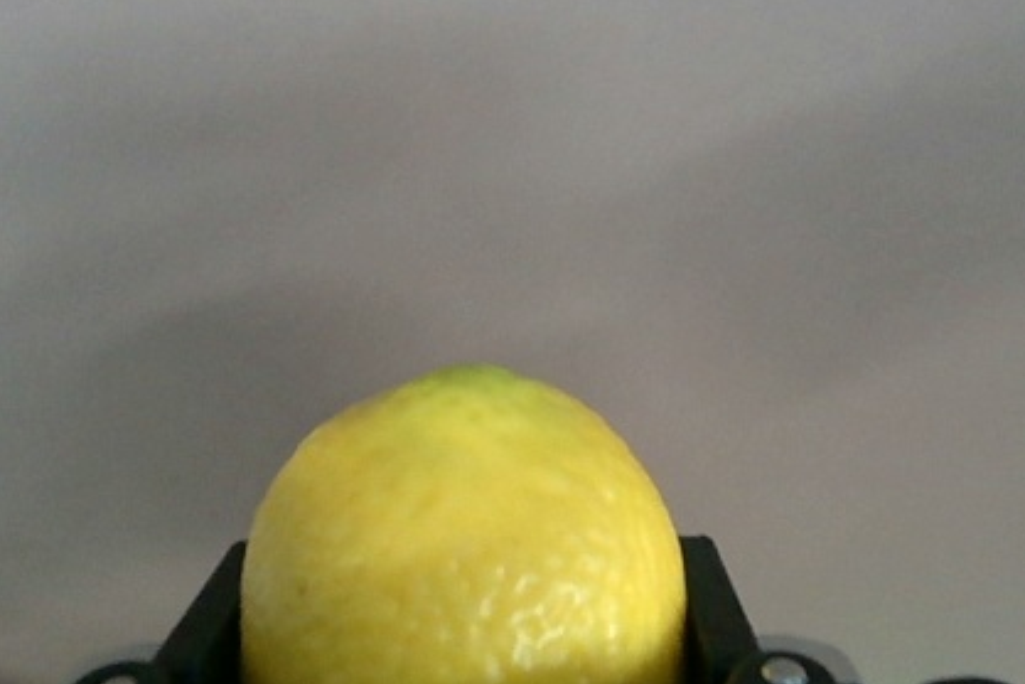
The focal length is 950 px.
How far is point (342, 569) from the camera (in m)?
0.12
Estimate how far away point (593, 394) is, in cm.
27.8
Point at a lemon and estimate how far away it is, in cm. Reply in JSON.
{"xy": [463, 576], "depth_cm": 11.9}
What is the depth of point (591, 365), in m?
0.28
